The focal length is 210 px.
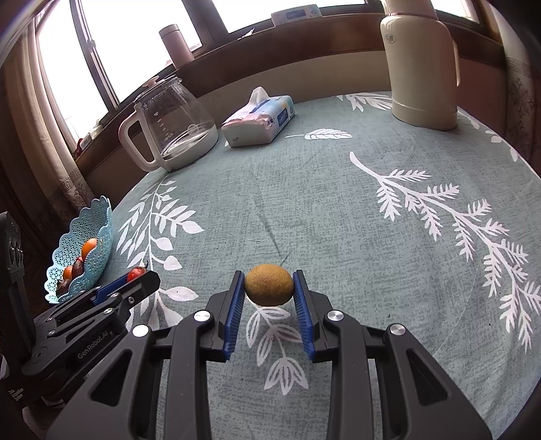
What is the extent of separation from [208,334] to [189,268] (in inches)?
5.24

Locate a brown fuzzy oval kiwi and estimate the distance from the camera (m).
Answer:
(269,285), 0.109 m

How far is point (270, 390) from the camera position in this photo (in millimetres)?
97

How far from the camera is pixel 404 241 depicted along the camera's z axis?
0.133m

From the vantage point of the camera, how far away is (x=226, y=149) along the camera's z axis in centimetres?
36.9

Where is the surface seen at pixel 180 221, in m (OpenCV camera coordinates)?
(-0.116, -0.002, 0.254)

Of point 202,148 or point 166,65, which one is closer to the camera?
point 202,148

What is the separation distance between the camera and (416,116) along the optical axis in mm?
227

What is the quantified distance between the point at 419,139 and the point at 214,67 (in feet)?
1.749

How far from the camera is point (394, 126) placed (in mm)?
247

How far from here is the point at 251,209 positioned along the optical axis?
22.0 cm

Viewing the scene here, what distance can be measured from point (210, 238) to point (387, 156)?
0.217m

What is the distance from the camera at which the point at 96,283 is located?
23.1 cm

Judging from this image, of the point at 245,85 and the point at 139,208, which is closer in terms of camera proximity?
the point at 139,208

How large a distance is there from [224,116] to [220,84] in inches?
3.92

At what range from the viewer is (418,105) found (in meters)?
0.215

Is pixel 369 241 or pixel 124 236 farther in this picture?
pixel 124 236

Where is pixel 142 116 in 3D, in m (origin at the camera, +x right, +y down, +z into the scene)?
(-0.255, -0.214, 0.323)
